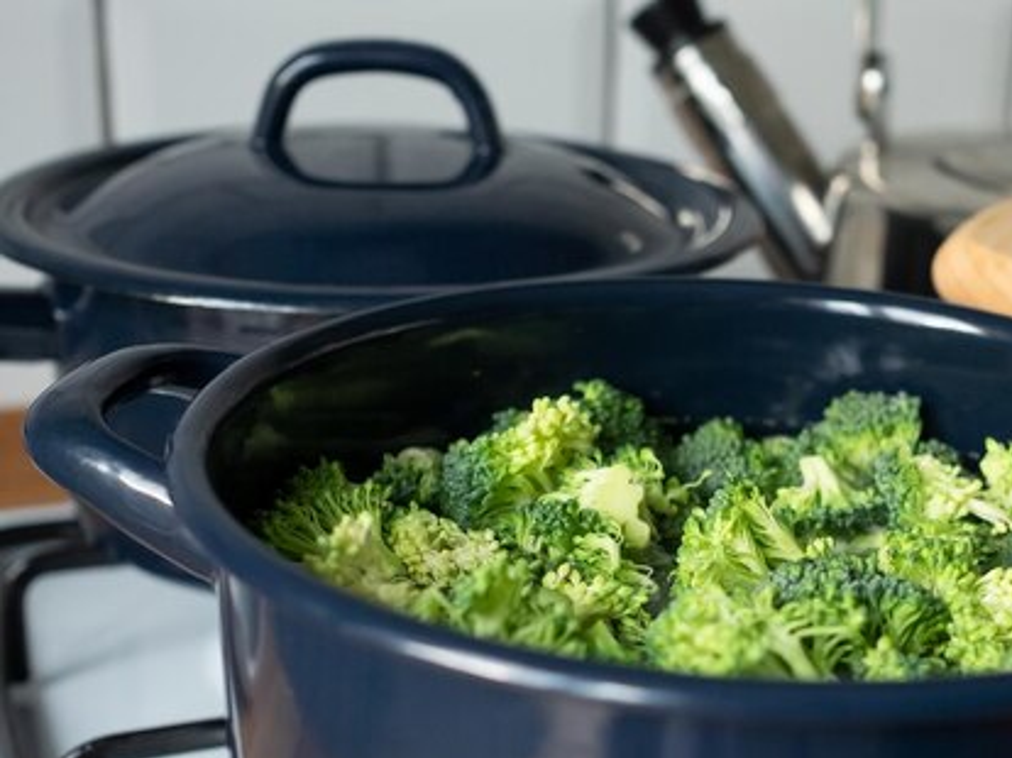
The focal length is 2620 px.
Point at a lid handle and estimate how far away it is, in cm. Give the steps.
Position in the image: (375, 62)
Edge pixels: (270, 84), (487, 94)
Span in the image = √((487 - 270)² + (94 - 84)²) = 217 px
Real span ≈ 6.5 cm
Depth = focal length · real span / span in the image = 2620 · 6.5 / 217 = 78.5 cm
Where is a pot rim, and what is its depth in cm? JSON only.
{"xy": [715, 690], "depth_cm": 50.0}
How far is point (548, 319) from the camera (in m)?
0.686
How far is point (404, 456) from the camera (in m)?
0.674
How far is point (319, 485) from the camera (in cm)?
64.3
